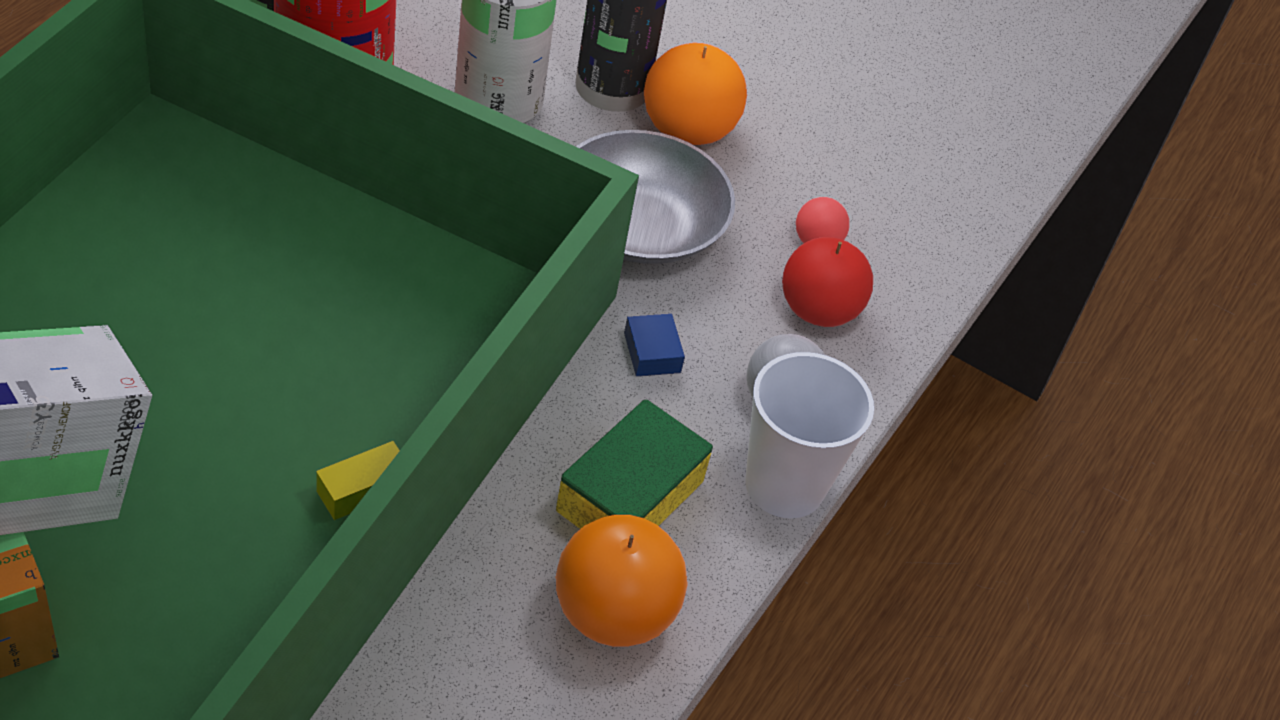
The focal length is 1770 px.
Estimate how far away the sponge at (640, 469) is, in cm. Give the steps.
Real size ≈ 9.5 cm
Opposite edges: (580, 528), (686, 426)
Apparent size = √((686 − 580)² + (528 − 426)²) = 147 px
Depth = focal length × real size ÷ apparent size = 1770 × 9.5 ÷ 147 = 114.4 cm
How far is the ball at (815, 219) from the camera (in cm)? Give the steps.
Real size ≈ 3.8 cm
Opposite edges: (796, 221), (848, 217)
Apparent size = √((848 − 796)² + (221 − 217)²) = 52 px
Depth = focal length × real size ÷ apparent size = 1770 × 3.8 ÷ 52 = 129.3 cm
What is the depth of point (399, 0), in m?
1.44
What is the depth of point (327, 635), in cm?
97.5
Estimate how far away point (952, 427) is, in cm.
220.2
